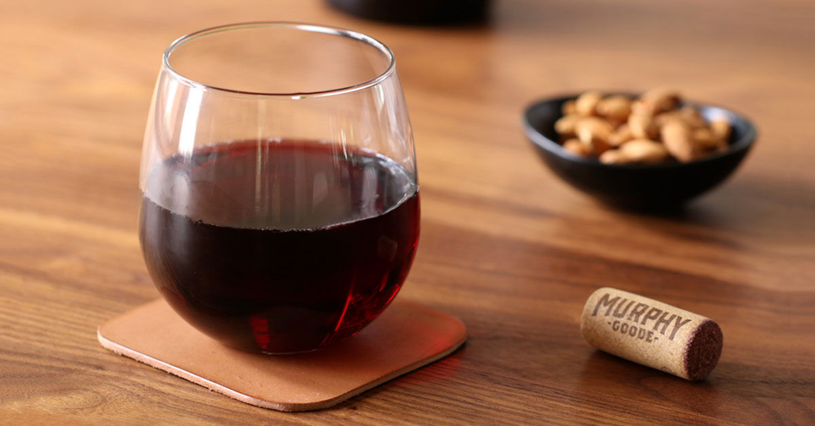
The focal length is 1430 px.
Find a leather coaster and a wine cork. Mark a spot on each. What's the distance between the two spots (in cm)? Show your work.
Leather coaster: at (296, 370), depth ~ 47.0 cm
Wine cork: at (652, 333), depth ~ 47.7 cm
Difference in the image plane ~ 11.9 cm
Depth difference = 47.7 - 47.0 = 0.7 cm
Distance = sqrt(difference in the image plane**2 + depth difference**2) = sqrt(11.9**2 + 0.7**2) = 11.9 cm
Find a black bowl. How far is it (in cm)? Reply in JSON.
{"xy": [637, 175], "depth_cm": 57.7}
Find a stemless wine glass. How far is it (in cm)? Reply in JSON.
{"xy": [278, 183], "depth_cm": 44.3}
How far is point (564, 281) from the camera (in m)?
0.542
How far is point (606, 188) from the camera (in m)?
0.586
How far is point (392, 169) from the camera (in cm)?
46.9
